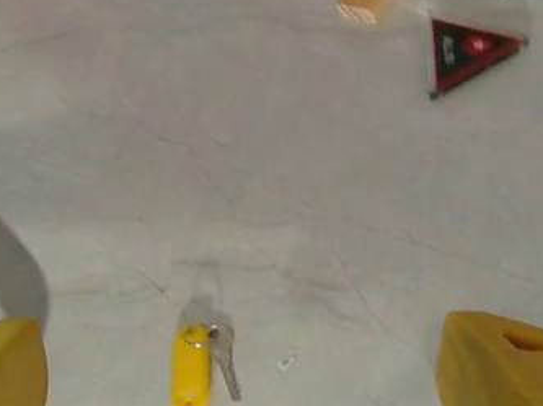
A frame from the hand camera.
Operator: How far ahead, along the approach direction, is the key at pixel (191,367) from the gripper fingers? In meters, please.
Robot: 0.175 m
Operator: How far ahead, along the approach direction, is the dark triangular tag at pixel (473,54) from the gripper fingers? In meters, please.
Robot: 0.298 m
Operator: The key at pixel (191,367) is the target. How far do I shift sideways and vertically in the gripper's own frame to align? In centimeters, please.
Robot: 2.2 cm to the left and 19.9 cm down
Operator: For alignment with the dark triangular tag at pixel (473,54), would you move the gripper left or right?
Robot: right
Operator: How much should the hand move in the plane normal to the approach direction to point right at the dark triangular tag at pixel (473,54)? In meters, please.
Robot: 0.147 m to the right and 0.070 m down
